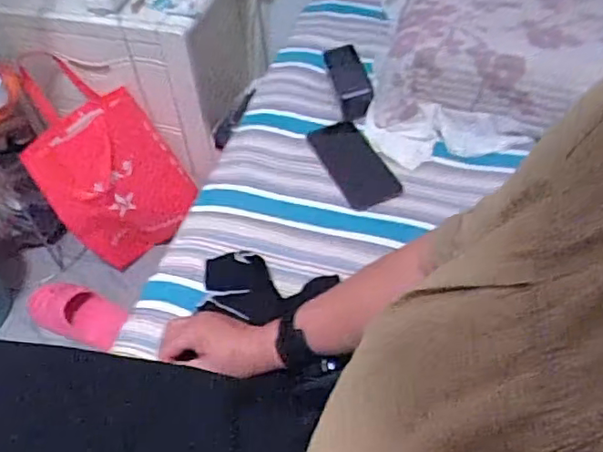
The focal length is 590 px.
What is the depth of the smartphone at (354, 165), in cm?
84.1
